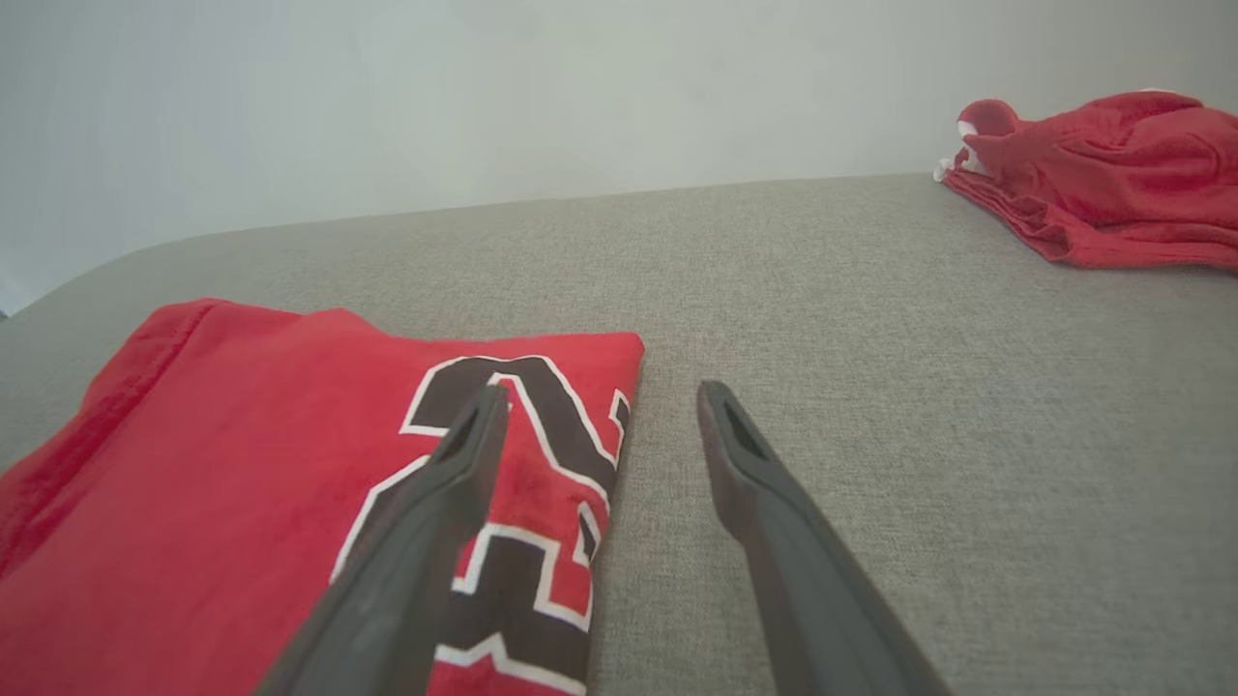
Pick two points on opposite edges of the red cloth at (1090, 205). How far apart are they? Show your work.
Real size ≈ 7.9 cm
Opposite edges: (1089, 267), (1094, 102)
Apparent size = √((1094 - 1089)² + (267 - 102)²) = 165 px
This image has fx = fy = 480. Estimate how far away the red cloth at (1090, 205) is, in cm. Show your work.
Distance = focal length × real size / apparent size = 480 × 7.9 / 165 = 23.0 cm
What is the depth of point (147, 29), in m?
0.517
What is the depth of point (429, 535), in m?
0.071
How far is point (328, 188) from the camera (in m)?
0.615
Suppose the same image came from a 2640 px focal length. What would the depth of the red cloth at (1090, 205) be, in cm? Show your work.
Distance = focal length × real size / apparent size = 2640 × 7.9 / 165 = 126.4 cm
